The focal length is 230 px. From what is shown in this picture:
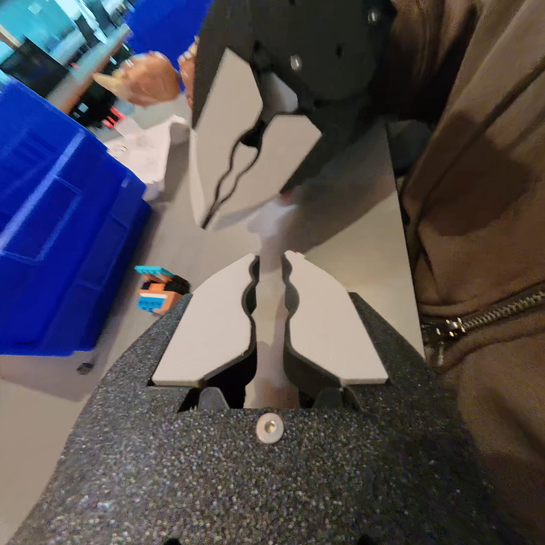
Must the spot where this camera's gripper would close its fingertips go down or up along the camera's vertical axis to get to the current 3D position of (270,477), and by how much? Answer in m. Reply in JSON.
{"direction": "down", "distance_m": 0.048}

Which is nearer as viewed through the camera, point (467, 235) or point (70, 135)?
point (467, 235)

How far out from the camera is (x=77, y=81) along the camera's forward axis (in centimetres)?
183.2

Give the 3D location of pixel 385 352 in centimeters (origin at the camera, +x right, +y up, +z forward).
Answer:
(3.5, -2.5, 7.0)

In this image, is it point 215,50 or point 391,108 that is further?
point 391,108

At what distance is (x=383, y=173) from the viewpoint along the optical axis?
0.186m

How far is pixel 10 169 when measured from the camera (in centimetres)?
27.7

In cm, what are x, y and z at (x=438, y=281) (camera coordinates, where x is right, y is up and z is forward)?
(9.7, -0.5, 13.3)

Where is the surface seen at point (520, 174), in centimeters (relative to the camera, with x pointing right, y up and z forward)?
(11.0, 4.4, 10.2)

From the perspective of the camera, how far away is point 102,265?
0.230 metres

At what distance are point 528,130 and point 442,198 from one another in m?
0.043

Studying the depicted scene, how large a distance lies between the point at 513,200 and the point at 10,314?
0.315m

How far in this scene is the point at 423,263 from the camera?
0.491 ft

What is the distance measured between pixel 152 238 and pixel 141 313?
0.325ft

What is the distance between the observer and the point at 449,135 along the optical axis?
14.0cm

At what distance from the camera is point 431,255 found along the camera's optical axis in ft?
0.453

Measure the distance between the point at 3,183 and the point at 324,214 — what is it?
1.368 ft

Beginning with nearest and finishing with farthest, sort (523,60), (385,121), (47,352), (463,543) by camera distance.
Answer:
(463,543)
(523,60)
(47,352)
(385,121)

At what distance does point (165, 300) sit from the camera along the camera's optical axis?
19.7 centimetres

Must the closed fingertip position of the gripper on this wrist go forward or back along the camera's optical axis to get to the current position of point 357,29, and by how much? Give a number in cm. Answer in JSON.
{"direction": "back", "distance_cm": 3.2}

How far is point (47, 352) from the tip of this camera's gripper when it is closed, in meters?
0.203

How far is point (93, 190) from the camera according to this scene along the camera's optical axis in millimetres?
226

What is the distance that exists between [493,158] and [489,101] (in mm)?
31

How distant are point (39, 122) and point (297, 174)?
10.42 inches

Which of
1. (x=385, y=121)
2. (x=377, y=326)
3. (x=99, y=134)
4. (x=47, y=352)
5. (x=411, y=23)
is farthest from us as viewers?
(x=99, y=134)

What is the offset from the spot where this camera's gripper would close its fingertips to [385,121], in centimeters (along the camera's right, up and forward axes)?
(10.5, 12.9, 6.6)

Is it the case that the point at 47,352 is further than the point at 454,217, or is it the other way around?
the point at 47,352
